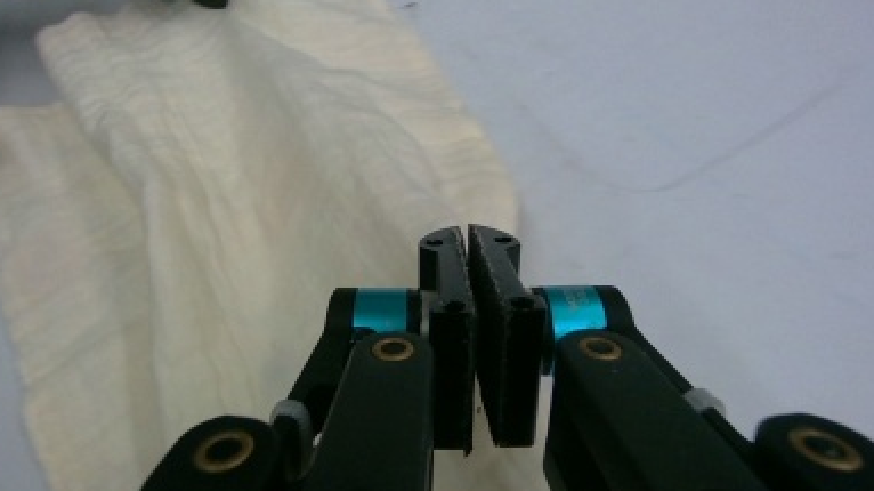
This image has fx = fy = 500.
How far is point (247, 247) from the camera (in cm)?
20.3
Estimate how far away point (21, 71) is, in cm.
28.0
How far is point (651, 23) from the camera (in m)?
0.248
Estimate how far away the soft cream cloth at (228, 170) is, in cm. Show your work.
True size ≈ 22.5 cm
Endpoints: (9, 329), (415, 37)
Size in pixels = √((415 - 9)² + (329 - 37)²) = 500 px
Distance from the camera = focal length · true size / size in pixels = 500 · 22.5 / 500 = 22.5 cm
